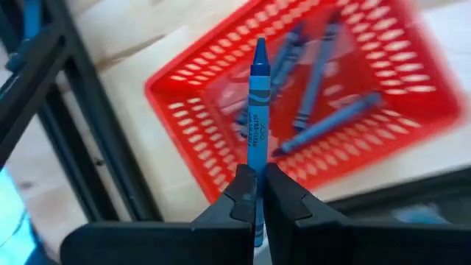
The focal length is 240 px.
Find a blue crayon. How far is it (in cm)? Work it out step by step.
Position in the image: (344, 114)
Edges: (272, 155), (379, 94)
Apparent size = √((379 − 272)² + (155 − 94)²) = 123 px
Physical size ≈ 9.0 cm
Depth = focal length × physical size / apparent size = 240 × 9.0 / 123 = 17.6 cm
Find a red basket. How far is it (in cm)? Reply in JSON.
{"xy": [196, 87], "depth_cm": 19.5}
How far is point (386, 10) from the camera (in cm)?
12.5
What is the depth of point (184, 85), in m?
0.181
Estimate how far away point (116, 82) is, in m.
0.231
